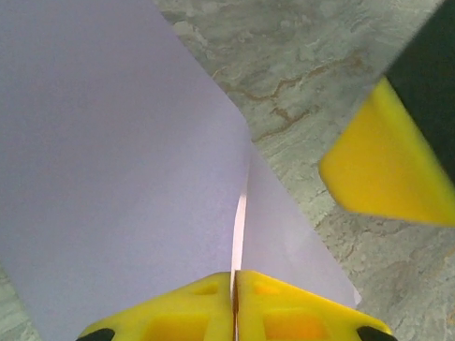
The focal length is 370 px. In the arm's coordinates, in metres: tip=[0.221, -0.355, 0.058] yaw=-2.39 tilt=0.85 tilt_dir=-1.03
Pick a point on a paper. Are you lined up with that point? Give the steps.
Paper: at (97, 155)
Where the gripper would land if lowered straight down: (206, 293)
Gap right in the image ≈ -0.043 m
Gap up in the image ≈ 0.048 m
Image right, in the arm's axes = (cos(yaw), sin(yaw)) = (cos(-2.39), sin(-2.39)) = (-0.731, -0.683)
Image up, in the arm's axes = (-sin(yaw), cos(yaw)) = (0.683, -0.731)
Move = gap right × image right + gap up × image up = -0.043 × (-0.731, -0.683) + 0.048 × (0.683, -0.731) = (0.064, -0.006) m
Goal = tip + move = (0.221, -0.355) + (0.064, -0.006) = (0.285, -0.361) m
Length of the move = √(0.064² + (-0.006)²) = 0.064 m
Lined up (within 0.02 m)? 0.064 ≥ 0.02, so no
